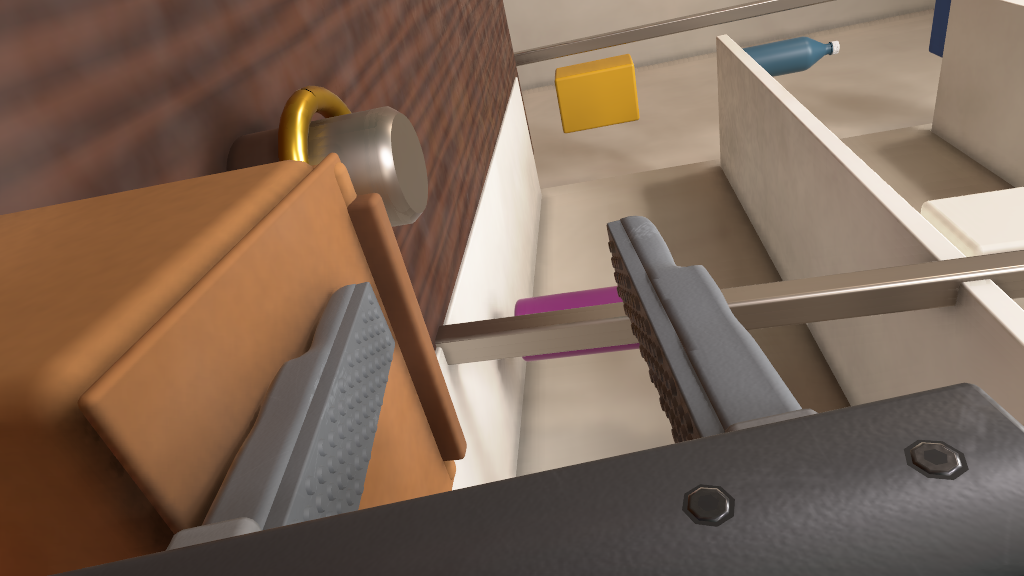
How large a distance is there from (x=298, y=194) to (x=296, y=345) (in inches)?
1.40

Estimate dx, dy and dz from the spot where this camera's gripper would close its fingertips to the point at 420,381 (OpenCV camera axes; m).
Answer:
(-0.025, 0.031, 0.042)

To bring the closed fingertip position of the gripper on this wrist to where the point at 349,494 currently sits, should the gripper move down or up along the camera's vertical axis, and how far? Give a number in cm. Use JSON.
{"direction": "down", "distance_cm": 3.8}

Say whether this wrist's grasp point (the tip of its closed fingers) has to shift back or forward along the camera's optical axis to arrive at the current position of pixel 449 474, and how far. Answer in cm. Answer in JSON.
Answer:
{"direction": "forward", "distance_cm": 6.5}

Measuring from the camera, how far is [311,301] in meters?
0.139

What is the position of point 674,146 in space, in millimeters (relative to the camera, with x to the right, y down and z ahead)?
(544, -474, 2030)

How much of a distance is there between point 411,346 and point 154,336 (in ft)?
0.322

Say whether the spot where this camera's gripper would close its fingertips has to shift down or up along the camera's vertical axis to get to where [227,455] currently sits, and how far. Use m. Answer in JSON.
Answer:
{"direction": "down", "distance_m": 0.029}

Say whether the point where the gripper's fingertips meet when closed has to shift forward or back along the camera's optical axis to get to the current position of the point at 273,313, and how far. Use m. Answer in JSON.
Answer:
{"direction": "back", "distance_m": 0.029}

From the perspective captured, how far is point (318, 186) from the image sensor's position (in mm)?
150

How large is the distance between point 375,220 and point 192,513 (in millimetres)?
90

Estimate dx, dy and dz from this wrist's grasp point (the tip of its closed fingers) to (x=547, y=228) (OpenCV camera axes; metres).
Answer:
(0.092, -0.146, 1.346)

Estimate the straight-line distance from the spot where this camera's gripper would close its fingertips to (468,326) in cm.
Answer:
47.3

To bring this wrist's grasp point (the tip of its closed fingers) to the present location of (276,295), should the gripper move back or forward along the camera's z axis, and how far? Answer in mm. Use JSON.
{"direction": "back", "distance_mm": 27}

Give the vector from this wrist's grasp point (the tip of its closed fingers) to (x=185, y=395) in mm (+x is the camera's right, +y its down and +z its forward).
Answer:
(-48, 18, -56)

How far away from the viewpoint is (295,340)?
5.14 inches

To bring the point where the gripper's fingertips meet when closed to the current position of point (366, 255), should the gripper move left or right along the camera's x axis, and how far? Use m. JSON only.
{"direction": "left", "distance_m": 0.037}

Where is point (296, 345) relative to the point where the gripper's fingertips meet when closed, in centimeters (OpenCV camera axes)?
(-4.2, 1.3, -2.2)

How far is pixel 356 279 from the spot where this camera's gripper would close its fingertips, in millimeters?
40

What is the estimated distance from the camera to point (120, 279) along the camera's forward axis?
10.9 centimetres
